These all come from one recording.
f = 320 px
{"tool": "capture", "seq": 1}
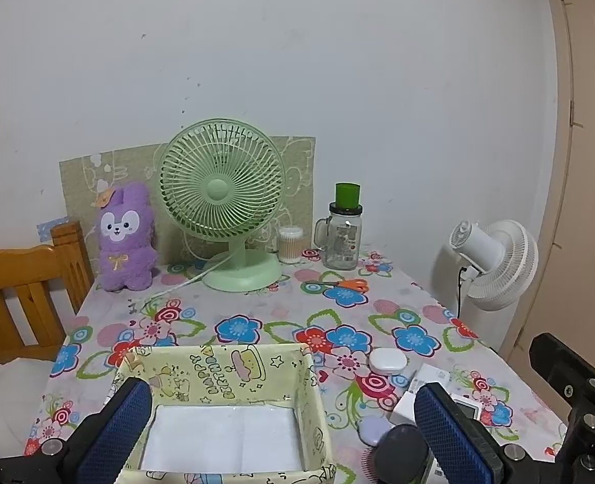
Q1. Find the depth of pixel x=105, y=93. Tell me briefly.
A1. About 53.9 cm from the camera.

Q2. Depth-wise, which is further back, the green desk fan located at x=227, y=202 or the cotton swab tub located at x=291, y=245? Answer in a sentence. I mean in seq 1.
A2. That would be the cotton swab tub.

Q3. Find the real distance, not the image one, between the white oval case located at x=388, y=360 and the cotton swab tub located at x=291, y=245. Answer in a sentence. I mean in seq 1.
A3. I'd say 37.7 cm.

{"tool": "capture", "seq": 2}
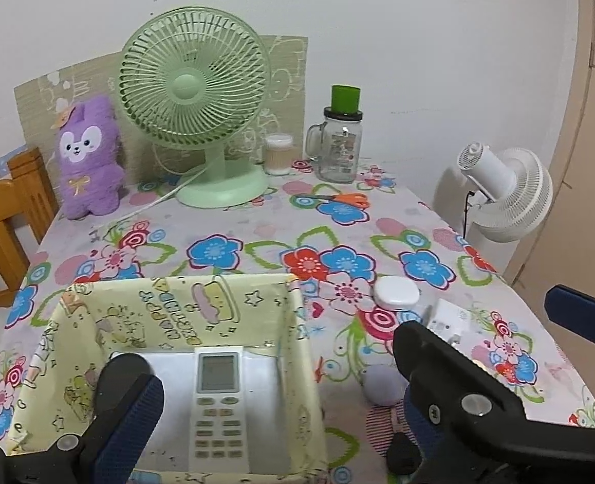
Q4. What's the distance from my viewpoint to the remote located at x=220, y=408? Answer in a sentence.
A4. The camera is 20.9 cm from the remote located at x=220, y=408.

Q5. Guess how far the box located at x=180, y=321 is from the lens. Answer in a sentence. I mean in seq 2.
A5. That's 24.3 cm.

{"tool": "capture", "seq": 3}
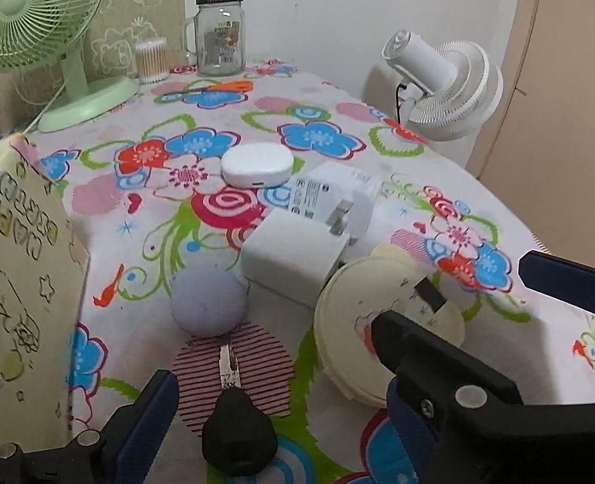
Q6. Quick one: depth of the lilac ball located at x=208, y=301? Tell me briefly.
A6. Roughly 14.6 cm from the viewpoint.

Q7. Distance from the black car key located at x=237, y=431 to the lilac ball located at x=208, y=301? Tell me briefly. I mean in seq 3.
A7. roughly 6.3 cm

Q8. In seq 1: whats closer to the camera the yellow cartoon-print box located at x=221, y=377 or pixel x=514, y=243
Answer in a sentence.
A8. The yellow cartoon-print box located at x=221, y=377 is nearer.

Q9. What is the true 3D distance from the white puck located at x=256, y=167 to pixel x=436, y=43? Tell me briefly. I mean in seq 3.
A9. roughly 85.7 cm

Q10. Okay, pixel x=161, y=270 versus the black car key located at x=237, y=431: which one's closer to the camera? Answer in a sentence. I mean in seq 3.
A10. The black car key located at x=237, y=431 is in front.

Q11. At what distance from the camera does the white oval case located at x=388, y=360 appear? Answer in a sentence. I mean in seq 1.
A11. It's about 40.3 cm away.

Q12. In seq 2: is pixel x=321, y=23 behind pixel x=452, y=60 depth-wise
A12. no

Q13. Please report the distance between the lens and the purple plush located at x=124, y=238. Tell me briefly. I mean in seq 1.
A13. 56.8 cm, roughly.

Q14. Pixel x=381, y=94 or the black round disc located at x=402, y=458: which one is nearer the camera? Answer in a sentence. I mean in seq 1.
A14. The closer one is the black round disc located at x=402, y=458.

